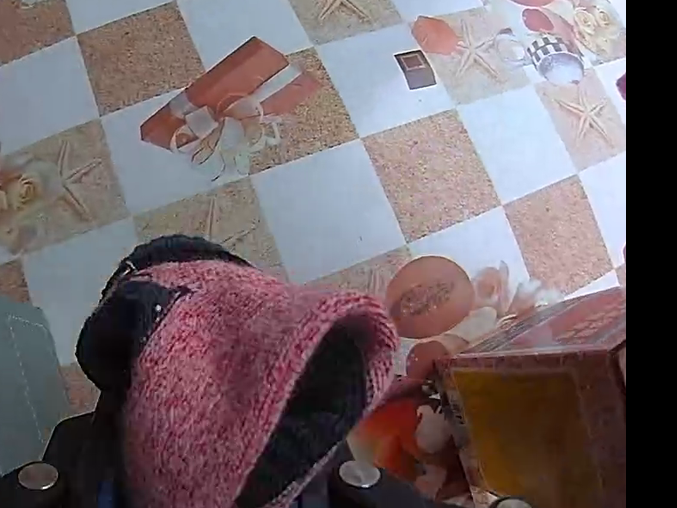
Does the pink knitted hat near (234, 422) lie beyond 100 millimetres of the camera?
no
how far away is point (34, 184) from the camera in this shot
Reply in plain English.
259 millimetres.
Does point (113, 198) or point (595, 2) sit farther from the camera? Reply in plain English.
Point (595, 2) is further.
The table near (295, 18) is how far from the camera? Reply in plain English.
The depth is 301 millimetres.
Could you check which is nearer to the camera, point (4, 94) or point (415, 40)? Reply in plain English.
Point (4, 94) is nearer.
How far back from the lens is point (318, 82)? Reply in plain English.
Point (318, 82) sits about 293 millimetres away.
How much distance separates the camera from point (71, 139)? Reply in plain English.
267 millimetres, roughly.
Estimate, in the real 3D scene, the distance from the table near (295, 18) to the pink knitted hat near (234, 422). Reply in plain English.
Looks like 282 millimetres.
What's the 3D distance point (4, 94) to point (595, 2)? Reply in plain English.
About 434 millimetres, straight-line.
